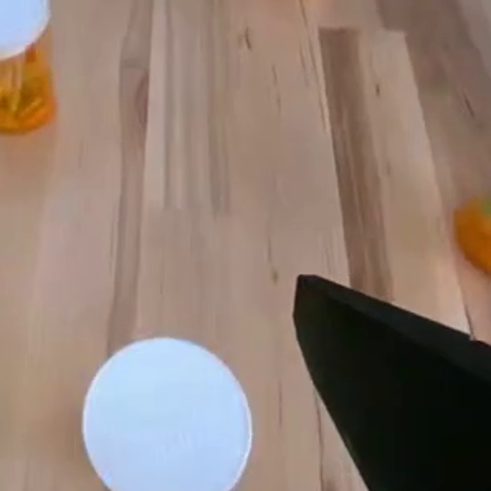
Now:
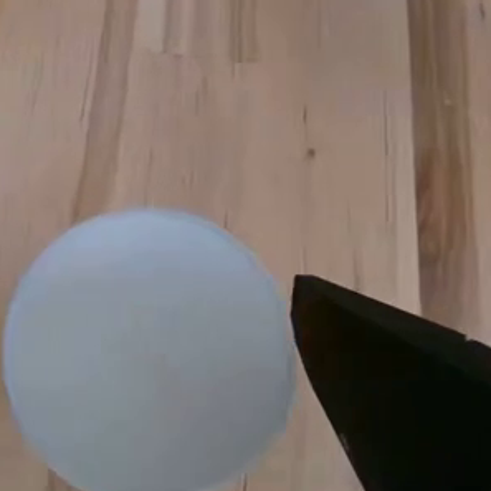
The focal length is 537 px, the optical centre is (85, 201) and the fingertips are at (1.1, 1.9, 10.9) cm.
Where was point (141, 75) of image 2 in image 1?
[150, 226]
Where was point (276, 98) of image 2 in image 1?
[248, 239]
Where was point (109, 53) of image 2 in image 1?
[127, 212]
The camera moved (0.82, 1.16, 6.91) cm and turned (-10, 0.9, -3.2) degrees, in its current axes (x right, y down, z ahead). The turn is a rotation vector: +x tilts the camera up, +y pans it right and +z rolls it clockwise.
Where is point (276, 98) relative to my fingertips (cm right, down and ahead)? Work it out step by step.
Same point in image 1: (248, 239)
Lens distortion: small
With the camera's turn undone = (248, 239) rotated by (10, -0.9, 3.2) degrees = (239, 154)
Parallax in y = 154 − 98 = 56 px
Pixels from centre = 154 − 201 = -47 px
Depth = (focal length × move down − pixels from centre × move ahead) ÷ parallax = (537 × 1.16 − (-47) × 6.91) ÷ 56 = (622.92 − (-324.77)) ÷ 56 = 947.69 ÷ 56 = 16.9 cm
Right of the camera = (x − centre x) × depth ÷ focal length = (276 − 85) × 16.9 ÷ 537 = 6.0 cm
Down from the camera = (y − centre y) × depth ÷ focal length = (98 − 201) × 16.9 ÷ 537 = -3.2 cm
From the fingertips = (right, down, depth) − fingertips = (6.0, -3.2, 16.9) − (1.1, 1.9, 10.9) = (4.9, -5.1, 6.0) cm
Between the fingers? no
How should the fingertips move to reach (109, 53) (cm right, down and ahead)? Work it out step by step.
Same point in image 1: (127, 212)
Lens distortion: small
With the camera's turn undone = (127, 212) rotated by (10, -0.9, 3.2) degrees = (121, 120)
Parallax in y = 120 − 53 = 67 px
Pixels from centre = 120 − 201 = -81 px
Depth = (focal length × move down − pixels from centre × move ahead) ÷ parallax = (537 × 1.16 − (-81) × 6.91) ÷ 67 = (622.92 − (-559.71)) ÷ 67 = 1182.63 ÷ 67 = 17.7 cm
Right of the camera = (x − centre x) × depth ÷ focal length = (109 − 85) × 17.7 ÷ 537 = 0.8 cm
Down from the camera = (y − centre y) × depth ÷ focal length = (53 − 201) × 17.7 ÷ 537 = -4.9 cm
From the fingertips = (right, down, depth) − fingertips = (0.8, -4.9, 17.7) − (1.1, 1.9, 10.9) = (-0.3, -6.8, 6.8) cm
Between the fingers? no
